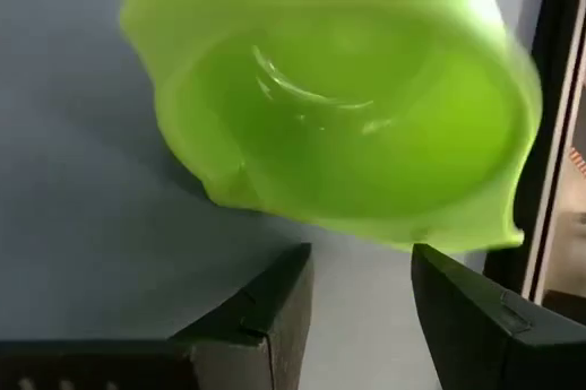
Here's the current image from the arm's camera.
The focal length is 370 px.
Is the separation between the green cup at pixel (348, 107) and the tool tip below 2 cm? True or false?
false
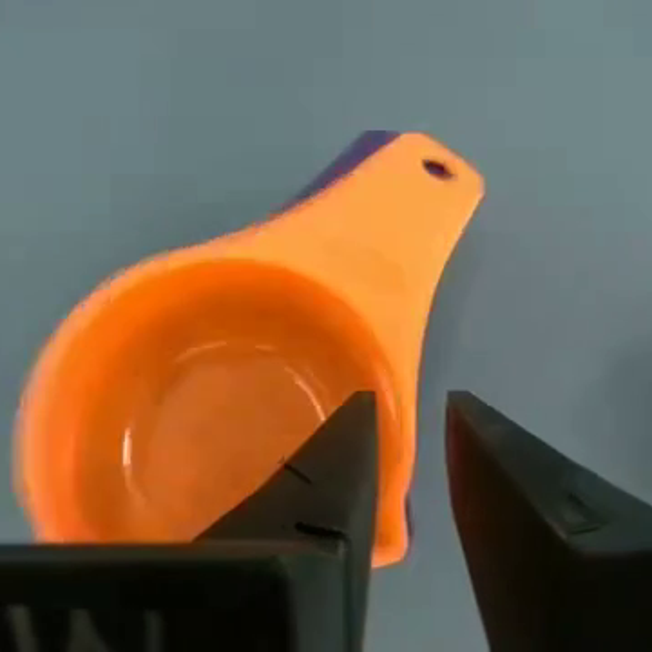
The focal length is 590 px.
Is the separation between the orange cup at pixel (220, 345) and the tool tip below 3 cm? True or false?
false
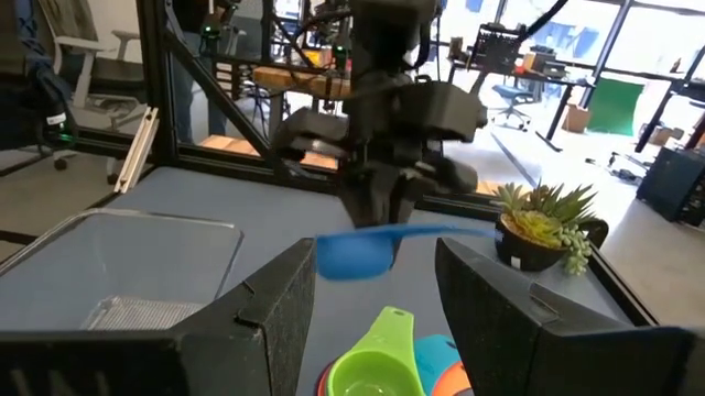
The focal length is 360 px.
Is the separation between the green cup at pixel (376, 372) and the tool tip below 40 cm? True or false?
true
